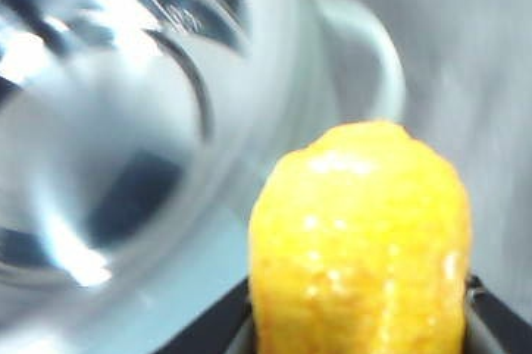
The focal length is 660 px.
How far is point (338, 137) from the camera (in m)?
0.11
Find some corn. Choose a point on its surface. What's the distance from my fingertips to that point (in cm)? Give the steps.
Where the fingertips would meet: at (358, 287), depth ≈ 13.4 cm
Corn: at (362, 216), depth ≈ 9.5 cm
Forward = object depth - fingertip depth = 9.5 - 13.4 = -3.9 cm
Right of the fingertips ≈ 0.1 cm
Down from the fingertips ≈ -1.8 cm
Straight-line distance = sqrt(forward^2 + right^2 + down^2) = sqrt((-3.9)^2 + 0.1^2 + (-1.8)^2) = 4.3 cm
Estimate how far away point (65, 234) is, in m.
0.28
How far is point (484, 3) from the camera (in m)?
0.37
